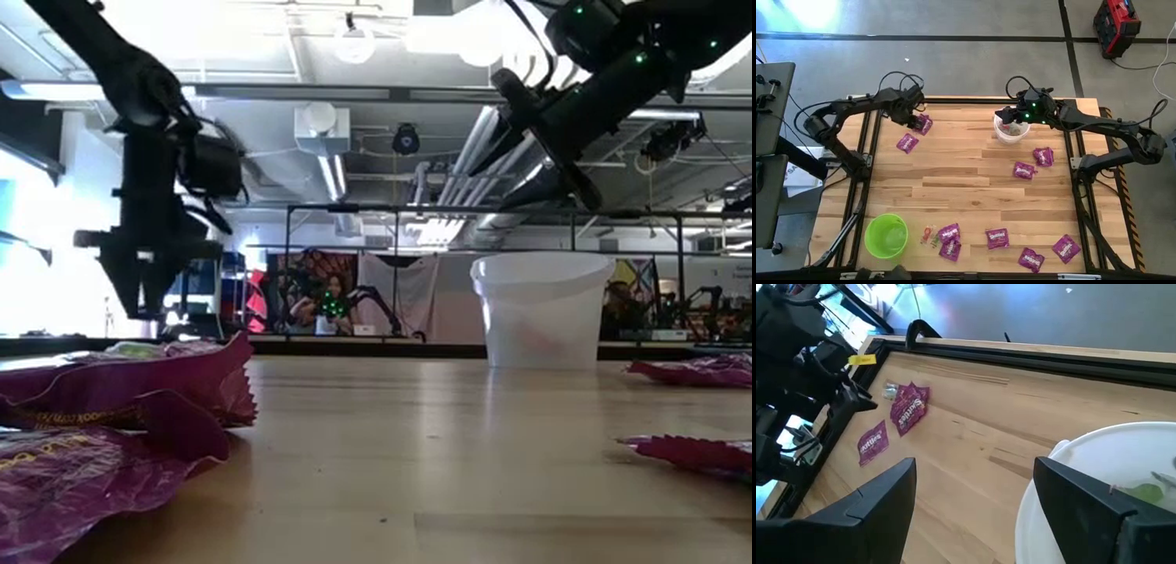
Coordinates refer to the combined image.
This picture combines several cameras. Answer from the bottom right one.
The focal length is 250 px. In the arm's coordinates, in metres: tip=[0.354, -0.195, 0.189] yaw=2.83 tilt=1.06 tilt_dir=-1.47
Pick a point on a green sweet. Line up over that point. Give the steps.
Green sweet: at (1147, 492)
Going straight down, the gripper lands at: (1084, 531)
Error right in the image ≈ 0.060 m
Error up in the image ≈ 0.019 m
Image right, in the arm's axes = (cos(yaw), sin(yaw)) = (cos(2.83), sin(2.83)) = (-0.952, 0.307)
Image up, in the arm's axes = (-sin(yaw), cos(yaw)) = (-0.307, -0.952)
Move = error right * image right + error up * image up = 0.060 * (-0.952, 0.307) + 0.019 * (-0.307, -0.952) = (-0.063, 0.000) m
Target = tip + move = (0.354, -0.195) + (-0.063, 0.000) = (0.291, -0.195) m
Length of the move = sqrt((-0.063)^2 + 0.000^2) = 0.063 m
Already lined up (within 0.02 m)? 0.063 >= 0.02, so no
